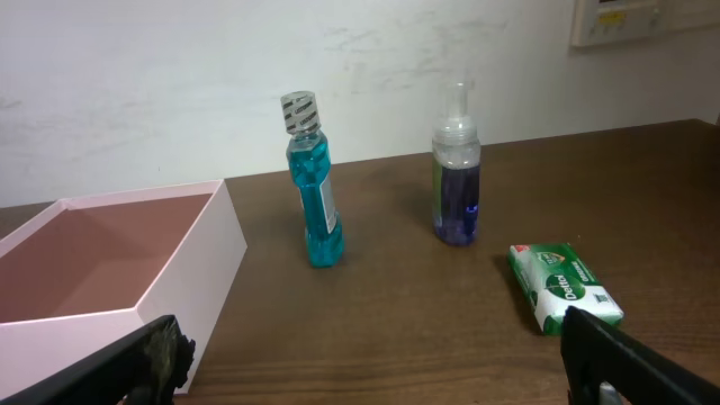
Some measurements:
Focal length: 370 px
Query: Is a left pan the correct fix for the green Dettol pack at pixel column 558, row 281 being off-centre?
A: yes B: no
Result: B
Query: From the camera's view, would pushing the blue mouthwash bottle at pixel column 308, row 153 on its left side make it slide toward the green Dettol pack at pixel column 558, row 281?
A: yes B: no
Result: A
